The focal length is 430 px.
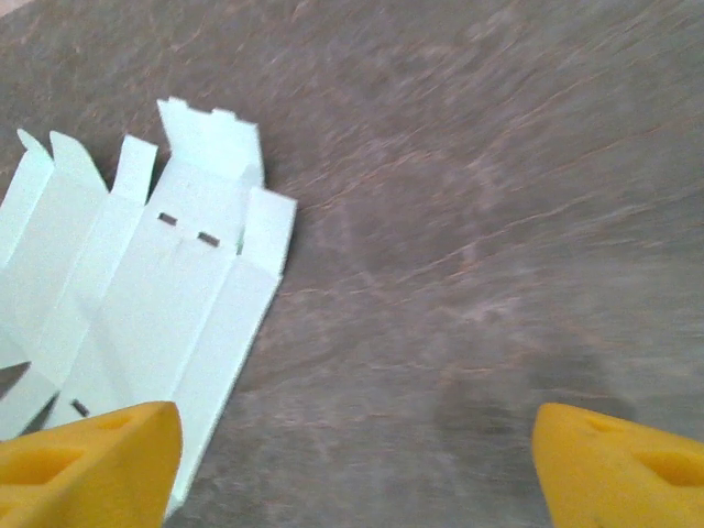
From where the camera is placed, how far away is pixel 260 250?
25.9 cm

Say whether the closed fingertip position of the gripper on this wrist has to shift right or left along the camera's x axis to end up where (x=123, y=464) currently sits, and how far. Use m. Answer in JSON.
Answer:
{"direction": "left", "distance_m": 0.040}

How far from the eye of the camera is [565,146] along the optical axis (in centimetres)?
20.1

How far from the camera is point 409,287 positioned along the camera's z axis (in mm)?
217

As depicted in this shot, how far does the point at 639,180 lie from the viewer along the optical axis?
0.606ft

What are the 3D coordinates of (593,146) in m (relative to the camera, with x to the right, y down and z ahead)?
(0.109, -0.052, 0.196)

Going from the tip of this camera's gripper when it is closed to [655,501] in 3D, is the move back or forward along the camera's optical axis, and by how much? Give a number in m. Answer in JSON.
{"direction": "back", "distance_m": 0.035}

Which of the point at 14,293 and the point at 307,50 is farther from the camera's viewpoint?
the point at 14,293

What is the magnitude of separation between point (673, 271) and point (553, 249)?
0.149 feet

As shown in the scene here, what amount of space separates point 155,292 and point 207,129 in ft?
0.378

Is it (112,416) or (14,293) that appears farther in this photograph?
(14,293)

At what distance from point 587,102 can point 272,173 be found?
0.588 feet

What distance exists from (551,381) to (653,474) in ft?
0.412

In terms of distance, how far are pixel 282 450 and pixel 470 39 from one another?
24.5 centimetres

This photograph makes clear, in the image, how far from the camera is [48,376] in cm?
32.0

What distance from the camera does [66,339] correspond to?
0.322 metres

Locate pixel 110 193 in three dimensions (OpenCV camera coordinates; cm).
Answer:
(-19.5, -5.3, 33.8)

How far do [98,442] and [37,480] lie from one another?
12 mm

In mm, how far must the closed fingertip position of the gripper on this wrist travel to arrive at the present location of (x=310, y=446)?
142

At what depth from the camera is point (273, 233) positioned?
9.89 inches

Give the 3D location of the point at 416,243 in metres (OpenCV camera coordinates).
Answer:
(0.031, -0.009, 0.222)

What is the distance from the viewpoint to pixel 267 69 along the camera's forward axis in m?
0.298

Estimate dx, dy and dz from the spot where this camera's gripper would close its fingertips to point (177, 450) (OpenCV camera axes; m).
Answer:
(-0.040, 0.007, 0.001)

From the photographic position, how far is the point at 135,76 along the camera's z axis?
0.364 m

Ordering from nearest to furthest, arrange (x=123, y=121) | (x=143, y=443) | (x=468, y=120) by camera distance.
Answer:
(x=143, y=443)
(x=468, y=120)
(x=123, y=121)

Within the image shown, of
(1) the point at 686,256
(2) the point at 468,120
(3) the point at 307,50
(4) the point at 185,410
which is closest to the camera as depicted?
(1) the point at 686,256

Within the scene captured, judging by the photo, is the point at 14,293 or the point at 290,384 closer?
the point at 290,384
